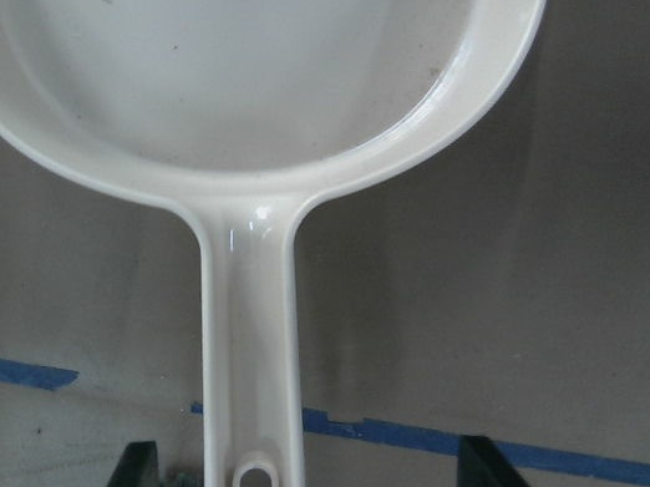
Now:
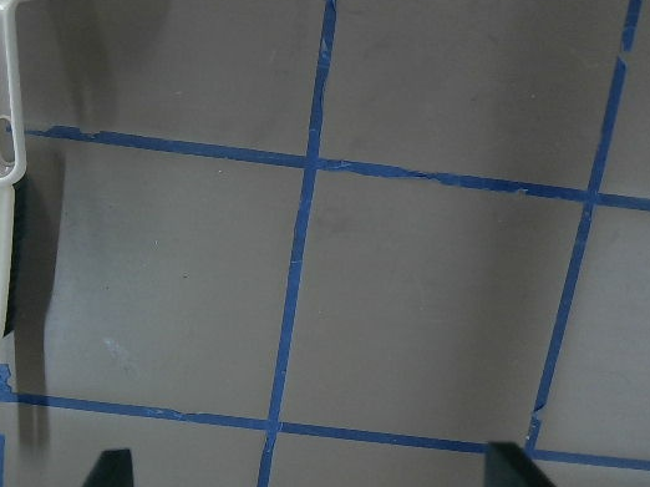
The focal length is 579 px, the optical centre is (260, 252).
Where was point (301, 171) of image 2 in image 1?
out of view
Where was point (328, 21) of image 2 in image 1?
out of view
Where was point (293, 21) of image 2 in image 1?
out of view
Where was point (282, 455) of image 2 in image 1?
out of view
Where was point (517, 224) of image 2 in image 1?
out of view
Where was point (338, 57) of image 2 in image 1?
out of view
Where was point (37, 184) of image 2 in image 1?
out of view
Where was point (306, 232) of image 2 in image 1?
out of view
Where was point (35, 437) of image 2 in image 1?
out of view
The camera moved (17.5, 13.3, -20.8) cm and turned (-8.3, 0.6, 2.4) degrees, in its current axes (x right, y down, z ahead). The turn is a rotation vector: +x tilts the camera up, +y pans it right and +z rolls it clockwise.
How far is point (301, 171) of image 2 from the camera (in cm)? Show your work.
Match in image 1: out of view, so can't triangulate
Estimated depth ~ 47.7 cm
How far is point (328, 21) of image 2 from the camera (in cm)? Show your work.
Match in image 1: out of view, so can't triangulate
Estimated depth ~ 45.1 cm
